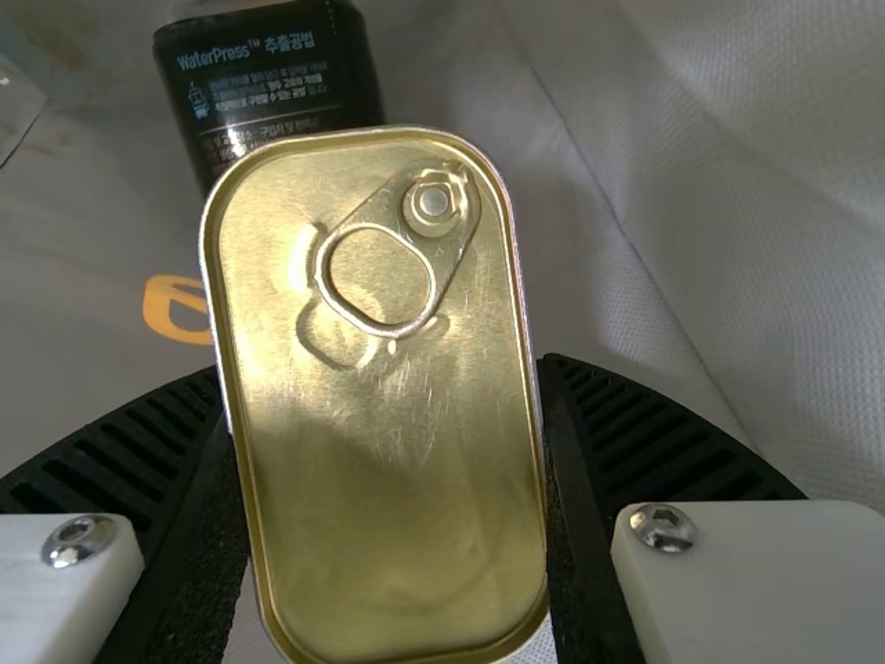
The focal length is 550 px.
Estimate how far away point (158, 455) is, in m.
0.08
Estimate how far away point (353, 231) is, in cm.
9.2
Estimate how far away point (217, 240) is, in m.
0.09
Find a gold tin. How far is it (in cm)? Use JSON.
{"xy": [361, 270], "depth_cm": 9.2}
